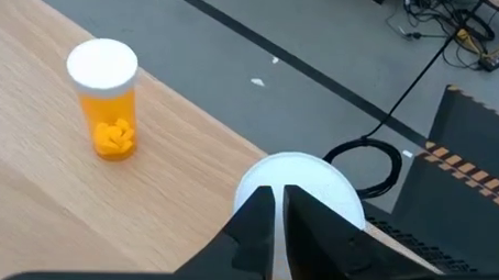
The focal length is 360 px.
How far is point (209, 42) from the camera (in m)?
1.659
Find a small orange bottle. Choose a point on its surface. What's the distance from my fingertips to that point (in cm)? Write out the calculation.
Where the fingertips would meet: at (277, 198), depth ≈ 10.9 cm
Small orange bottle: at (102, 60), depth ≈ 13.9 cm
Forward = object depth - fingertip depth = 13.9 - 10.9 = 3.0 cm
Right of the fingertips ≈ -6.5 cm
Down from the fingertips ≈ -4.9 cm
Total distance = √(forward² + right² + down²) = √(3.0² + (-6.5)² + (-4.9)²) = 8.7 cm
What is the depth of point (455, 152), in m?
1.625
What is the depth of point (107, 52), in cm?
14.1
